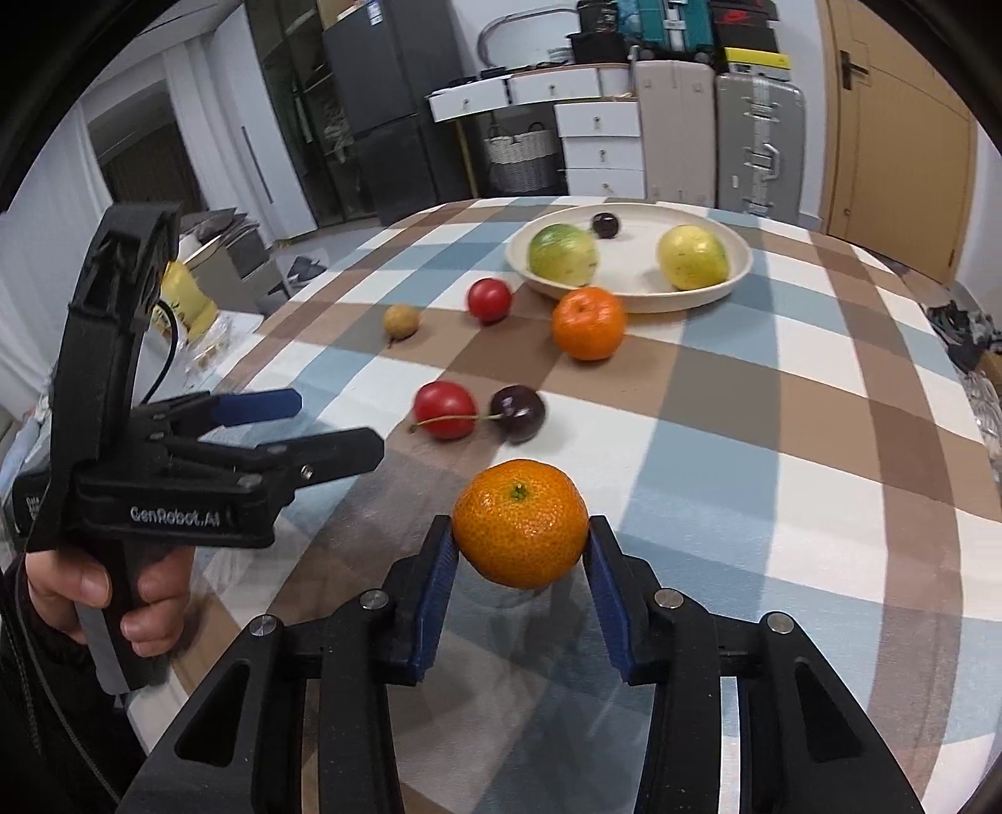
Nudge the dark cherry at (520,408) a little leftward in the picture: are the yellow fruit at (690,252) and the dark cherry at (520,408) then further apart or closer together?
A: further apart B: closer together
A
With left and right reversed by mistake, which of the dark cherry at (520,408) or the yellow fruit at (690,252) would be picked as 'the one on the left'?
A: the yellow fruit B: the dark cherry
A
